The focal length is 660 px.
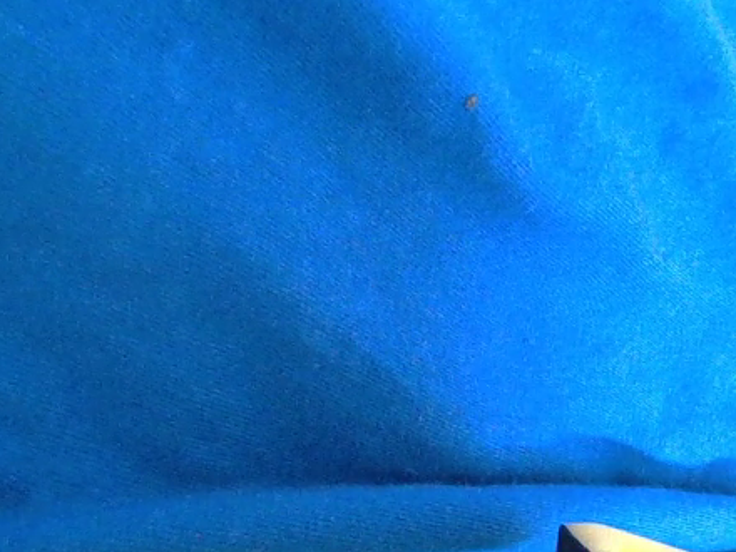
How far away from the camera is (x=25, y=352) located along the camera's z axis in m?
0.072

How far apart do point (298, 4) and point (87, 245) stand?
0.123 ft

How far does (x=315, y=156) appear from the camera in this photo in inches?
3.33

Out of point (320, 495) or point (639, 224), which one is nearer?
point (320, 495)

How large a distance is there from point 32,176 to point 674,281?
100mm

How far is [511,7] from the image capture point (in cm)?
9.3

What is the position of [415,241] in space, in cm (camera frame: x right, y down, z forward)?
(0.7, -0.5, 9.2)

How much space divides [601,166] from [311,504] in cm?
6.7

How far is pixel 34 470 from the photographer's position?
73mm

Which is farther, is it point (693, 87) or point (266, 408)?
point (693, 87)

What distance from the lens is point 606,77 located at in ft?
0.333

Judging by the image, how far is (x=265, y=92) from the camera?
0.082m

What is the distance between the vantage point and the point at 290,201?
8.4cm

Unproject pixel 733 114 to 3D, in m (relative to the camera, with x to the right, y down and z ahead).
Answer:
(0.062, -0.027, 0.112)

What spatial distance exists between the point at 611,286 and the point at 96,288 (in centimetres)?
7.9

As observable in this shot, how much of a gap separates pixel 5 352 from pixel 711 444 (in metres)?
0.124

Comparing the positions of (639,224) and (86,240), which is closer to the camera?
(86,240)

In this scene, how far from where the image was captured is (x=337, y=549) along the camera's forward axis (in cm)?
8.8

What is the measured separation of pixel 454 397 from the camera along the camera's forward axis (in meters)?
0.097

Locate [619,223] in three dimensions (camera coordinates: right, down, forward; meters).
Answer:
(0.041, -0.008, 0.106)

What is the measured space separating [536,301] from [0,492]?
0.076 metres
